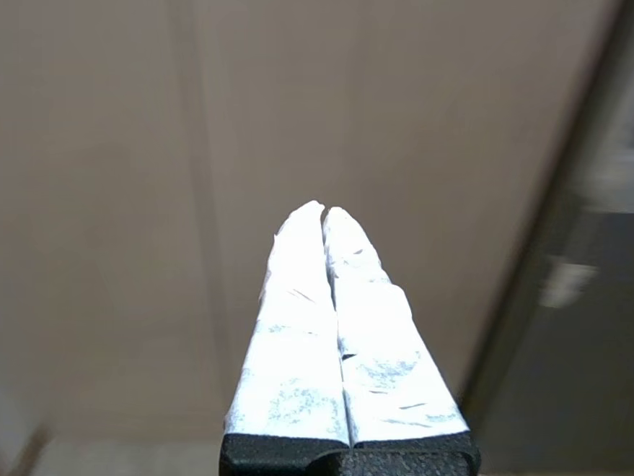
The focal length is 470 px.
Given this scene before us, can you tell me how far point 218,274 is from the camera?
84.1 cm

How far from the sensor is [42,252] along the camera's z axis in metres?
0.792

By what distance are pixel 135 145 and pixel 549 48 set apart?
0.565 m

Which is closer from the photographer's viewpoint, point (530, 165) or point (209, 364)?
point (530, 165)

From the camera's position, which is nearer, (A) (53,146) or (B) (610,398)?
(A) (53,146)

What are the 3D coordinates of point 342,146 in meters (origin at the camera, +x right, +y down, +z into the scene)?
(0.034, -0.130, 0.687)

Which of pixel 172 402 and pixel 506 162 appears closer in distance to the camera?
pixel 506 162

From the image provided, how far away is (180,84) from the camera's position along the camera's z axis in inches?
24.11

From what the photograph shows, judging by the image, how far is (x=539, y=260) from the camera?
79.7 cm

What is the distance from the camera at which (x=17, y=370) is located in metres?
1.029

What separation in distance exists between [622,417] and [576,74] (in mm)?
748

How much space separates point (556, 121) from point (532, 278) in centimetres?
27.3

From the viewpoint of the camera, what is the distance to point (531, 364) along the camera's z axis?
34.37 inches

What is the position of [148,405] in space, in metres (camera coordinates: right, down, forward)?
(-0.428, 0.423, 1.138)

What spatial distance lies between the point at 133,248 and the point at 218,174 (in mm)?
223

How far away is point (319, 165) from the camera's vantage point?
2.307 feet

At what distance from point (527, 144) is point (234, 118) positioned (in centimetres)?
41.8

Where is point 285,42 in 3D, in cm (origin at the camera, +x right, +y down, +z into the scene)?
(-4.1, -24.1, 58.6)

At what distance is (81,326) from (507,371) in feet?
2.793

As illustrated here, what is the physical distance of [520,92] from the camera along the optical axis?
0.645 meters

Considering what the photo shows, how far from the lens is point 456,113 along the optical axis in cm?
66.0
